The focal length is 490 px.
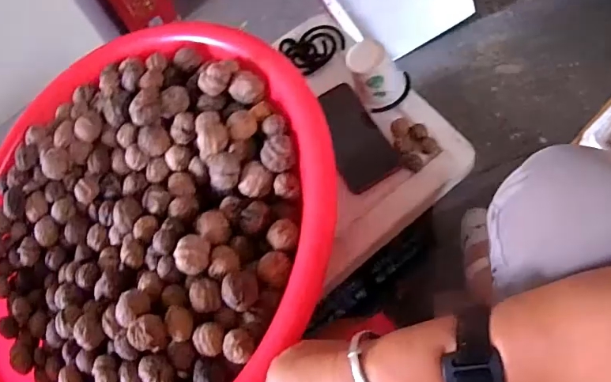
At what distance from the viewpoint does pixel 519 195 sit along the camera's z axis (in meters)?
0.332

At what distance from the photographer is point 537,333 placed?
0.812 feet

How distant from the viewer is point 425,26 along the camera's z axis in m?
1.032

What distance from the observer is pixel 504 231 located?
0.340 metres

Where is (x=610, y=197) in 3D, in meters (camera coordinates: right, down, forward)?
(0.207, 0.001, 0.286)

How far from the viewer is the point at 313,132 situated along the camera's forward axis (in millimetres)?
471

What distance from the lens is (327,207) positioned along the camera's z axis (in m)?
0.433

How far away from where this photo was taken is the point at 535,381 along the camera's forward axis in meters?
0.250

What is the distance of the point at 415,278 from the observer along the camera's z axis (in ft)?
2.674

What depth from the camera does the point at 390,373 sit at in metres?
0.278
